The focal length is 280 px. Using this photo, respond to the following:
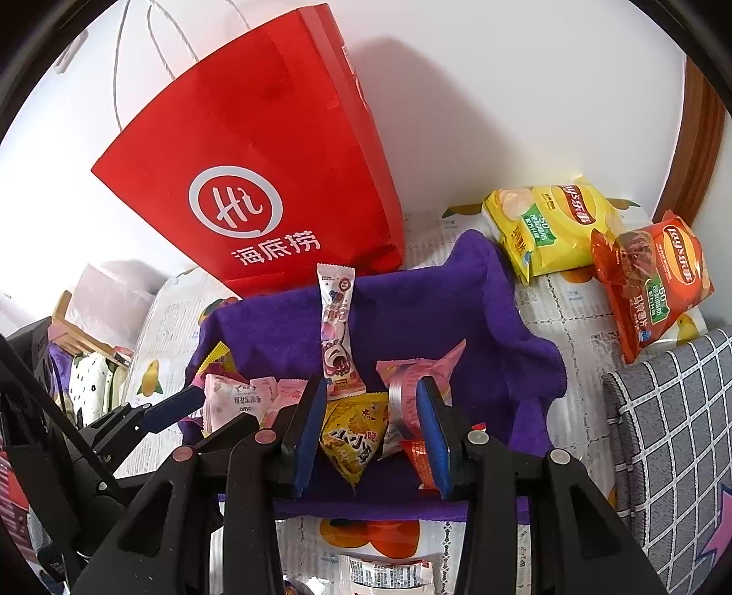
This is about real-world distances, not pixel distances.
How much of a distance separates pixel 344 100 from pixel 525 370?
22.1 cm

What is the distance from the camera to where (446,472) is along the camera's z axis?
6.6 cm

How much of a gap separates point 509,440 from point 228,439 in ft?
0.633

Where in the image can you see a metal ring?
[407, 398]

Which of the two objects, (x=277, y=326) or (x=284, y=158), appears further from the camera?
(x=277, y=326)

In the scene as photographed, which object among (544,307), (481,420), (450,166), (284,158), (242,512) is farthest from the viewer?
(450,166)

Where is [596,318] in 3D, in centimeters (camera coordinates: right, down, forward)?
(22.2, 0.7, 21.2)

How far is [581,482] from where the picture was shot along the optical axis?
0.048m

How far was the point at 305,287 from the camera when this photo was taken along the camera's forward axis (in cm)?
28.5

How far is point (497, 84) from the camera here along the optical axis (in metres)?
0.198

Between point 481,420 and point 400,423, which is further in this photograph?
point 481,420

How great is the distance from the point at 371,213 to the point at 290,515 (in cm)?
26.5

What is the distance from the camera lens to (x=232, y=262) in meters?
0.272

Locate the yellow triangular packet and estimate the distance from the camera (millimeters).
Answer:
(352, 440), 179 millimeters

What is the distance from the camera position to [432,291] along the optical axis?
10.13 inches

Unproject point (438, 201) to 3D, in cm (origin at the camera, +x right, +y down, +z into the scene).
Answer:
(8.6, -14.4, 33.8)

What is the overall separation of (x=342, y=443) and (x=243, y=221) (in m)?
0.194

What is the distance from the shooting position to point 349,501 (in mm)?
174

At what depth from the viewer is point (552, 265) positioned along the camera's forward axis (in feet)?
0.757
